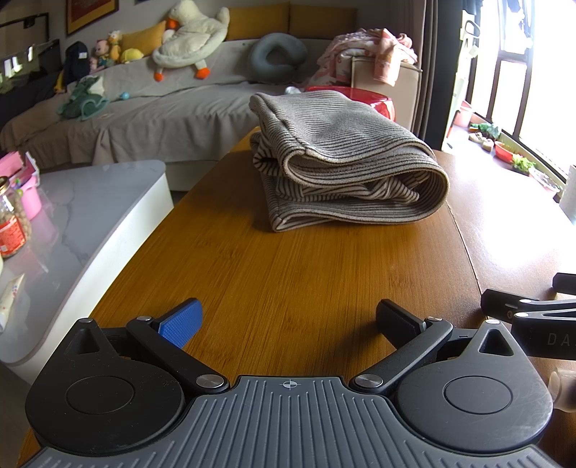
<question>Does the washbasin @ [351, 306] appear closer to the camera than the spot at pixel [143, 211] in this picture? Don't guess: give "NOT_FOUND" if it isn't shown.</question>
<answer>NOT_FOUND</answer>
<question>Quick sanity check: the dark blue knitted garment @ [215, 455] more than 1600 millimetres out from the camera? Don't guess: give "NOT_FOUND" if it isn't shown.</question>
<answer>NOT_FOUND</answer>
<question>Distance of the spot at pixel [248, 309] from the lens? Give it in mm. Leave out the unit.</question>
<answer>154</answer>
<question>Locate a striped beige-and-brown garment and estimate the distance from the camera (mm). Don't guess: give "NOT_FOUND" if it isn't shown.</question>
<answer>[345, 162], 183 millimetres</answer>
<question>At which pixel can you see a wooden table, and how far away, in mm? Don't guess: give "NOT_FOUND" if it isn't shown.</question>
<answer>[288, 273], 177 millimetres</answer>
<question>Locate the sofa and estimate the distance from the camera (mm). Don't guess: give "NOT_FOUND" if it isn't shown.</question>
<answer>[151, 111], 948 millimetres</answer>
